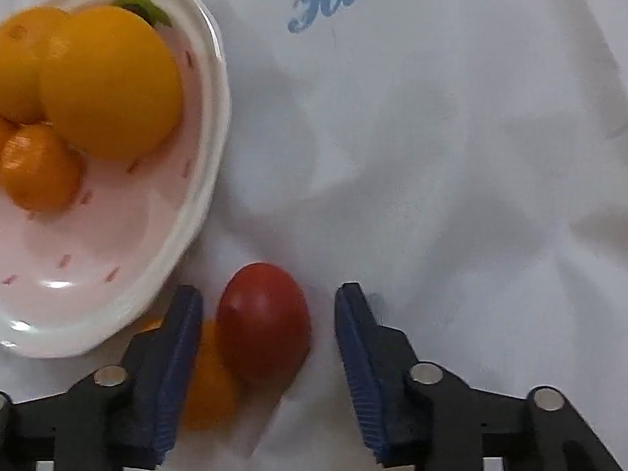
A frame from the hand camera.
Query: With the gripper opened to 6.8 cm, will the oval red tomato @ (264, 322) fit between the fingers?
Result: Yes.
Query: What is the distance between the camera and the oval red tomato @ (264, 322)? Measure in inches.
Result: 4.7 in.
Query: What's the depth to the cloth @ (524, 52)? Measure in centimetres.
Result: 11.6 cm.
